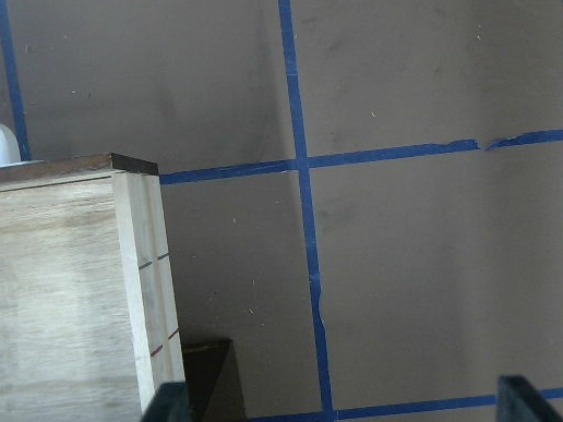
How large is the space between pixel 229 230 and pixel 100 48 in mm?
192

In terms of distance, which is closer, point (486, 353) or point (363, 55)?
point (363, 55)

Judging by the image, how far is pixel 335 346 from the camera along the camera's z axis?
1.527 feet

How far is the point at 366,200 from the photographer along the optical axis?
44.6 cm

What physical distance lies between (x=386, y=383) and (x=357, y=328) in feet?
0.20

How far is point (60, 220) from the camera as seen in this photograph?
1.126 feet

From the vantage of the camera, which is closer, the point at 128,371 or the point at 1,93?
the point at 128,371

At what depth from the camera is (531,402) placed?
124 millimetres

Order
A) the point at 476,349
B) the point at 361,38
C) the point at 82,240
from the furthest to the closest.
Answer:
the point at 476,349, the point at 361,38, the point at 82,240

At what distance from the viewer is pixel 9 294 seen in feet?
1.15

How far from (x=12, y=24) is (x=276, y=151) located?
0.25 meters

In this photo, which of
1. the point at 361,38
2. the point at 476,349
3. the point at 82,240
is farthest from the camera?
the point at 476,349

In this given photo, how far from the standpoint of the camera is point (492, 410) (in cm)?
46.6

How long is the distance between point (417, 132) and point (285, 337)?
0.719ft

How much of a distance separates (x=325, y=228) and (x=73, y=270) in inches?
8.23

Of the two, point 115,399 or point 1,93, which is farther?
point 1,93

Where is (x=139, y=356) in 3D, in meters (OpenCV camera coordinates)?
(-0.081, 0.083, 0.294)

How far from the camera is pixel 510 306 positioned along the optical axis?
1.483 ft

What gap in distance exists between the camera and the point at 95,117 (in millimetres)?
449

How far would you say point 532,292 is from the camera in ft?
1.47

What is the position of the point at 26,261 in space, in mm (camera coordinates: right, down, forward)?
(-171, 34, 347)

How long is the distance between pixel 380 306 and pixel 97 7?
1.179 ft

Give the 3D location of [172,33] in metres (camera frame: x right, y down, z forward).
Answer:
(-0.092, -0.152, 0.434)
